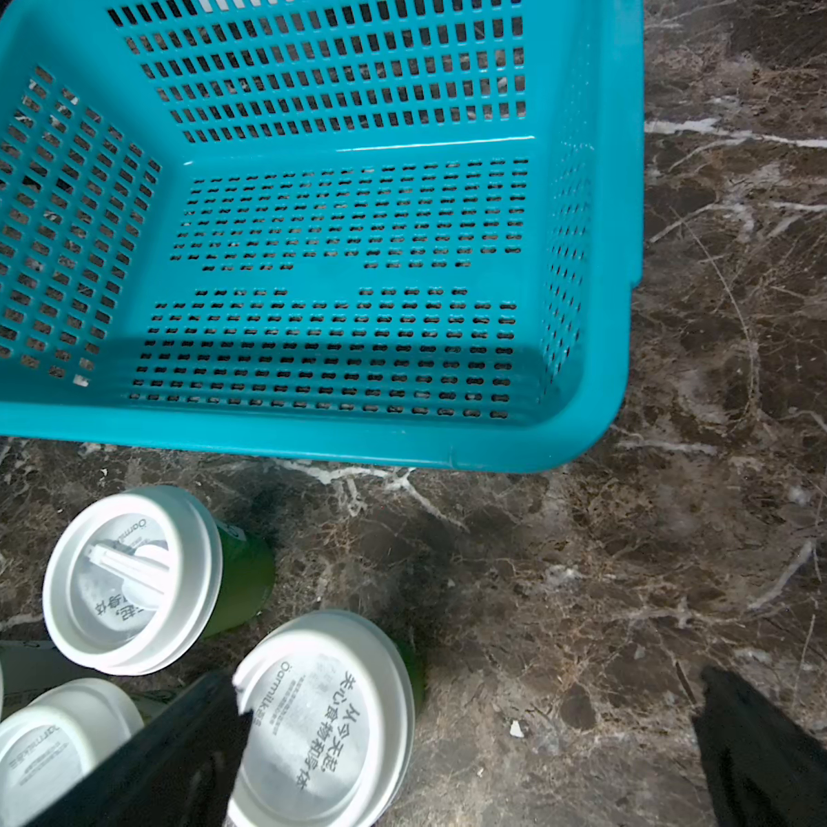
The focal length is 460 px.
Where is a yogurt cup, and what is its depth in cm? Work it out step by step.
Location: (156, 575)
Endpoints: (107, 498), (190, 646)
Span in pixels = √((190 - 107)² + (646 - 498)²) = 170 px
Physical span ≈ 6.9 cm
Distance from the camera = focal length · physical span / span in pixels = 460 · 6.9 / 170 = 18.7 cm
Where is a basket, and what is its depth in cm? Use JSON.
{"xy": [275, 228], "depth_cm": 32.5}
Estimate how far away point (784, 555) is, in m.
0.216
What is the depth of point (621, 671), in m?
0.215
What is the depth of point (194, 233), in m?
0.337
